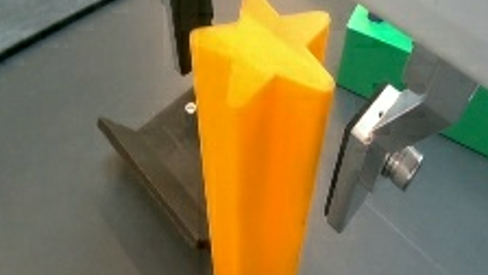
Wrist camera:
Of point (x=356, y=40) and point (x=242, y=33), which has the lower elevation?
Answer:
point (x=356, y=40)
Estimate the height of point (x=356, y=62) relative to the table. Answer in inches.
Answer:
1.0 inches
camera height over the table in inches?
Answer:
8.7 inches
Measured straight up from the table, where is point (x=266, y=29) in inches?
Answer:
5.9 inches
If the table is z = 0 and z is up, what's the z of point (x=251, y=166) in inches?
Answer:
4.6 inches
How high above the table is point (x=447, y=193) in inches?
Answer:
0.0 inches
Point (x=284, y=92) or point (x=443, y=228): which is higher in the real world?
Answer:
point (x=284, y=92)
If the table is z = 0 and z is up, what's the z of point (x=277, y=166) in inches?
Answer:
4.5 inches
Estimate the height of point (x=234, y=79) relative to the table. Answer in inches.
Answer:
5.8 inches
